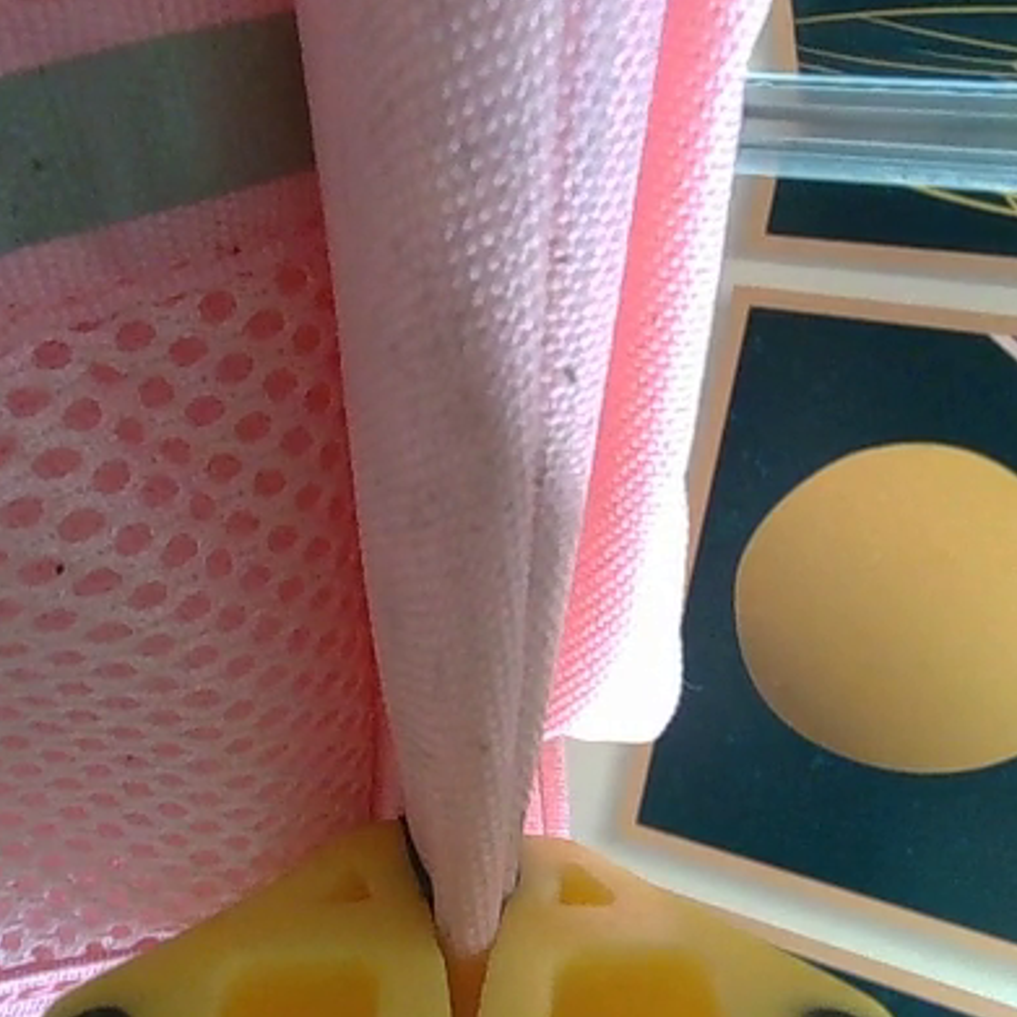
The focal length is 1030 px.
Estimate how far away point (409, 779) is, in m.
0.079
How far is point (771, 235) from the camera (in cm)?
59.6
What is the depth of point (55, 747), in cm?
8.5
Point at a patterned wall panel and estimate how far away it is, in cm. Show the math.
Position in the image: (909, 617)
Opposite edges: (949, 947), (1016, 324)
Size in the image = √((1016 - 949)² + (947 - 324)²) = 627 px
True size ≈ 33.2 cm
Depth = focal length × true size / size in the image = 1030 × 33.2 / 627 = 54.5 cm
